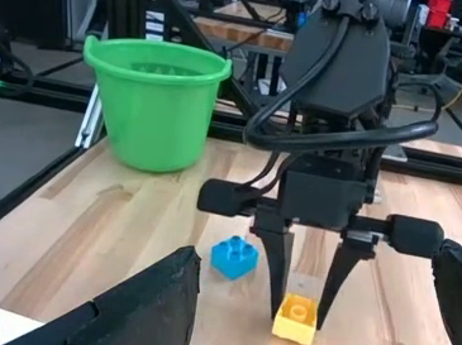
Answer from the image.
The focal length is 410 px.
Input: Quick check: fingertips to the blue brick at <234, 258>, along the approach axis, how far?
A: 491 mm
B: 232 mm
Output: B: 232 mm
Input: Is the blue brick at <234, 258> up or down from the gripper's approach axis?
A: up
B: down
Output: B: down
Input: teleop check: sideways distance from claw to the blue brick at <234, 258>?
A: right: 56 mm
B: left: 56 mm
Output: B: left: 56 mm
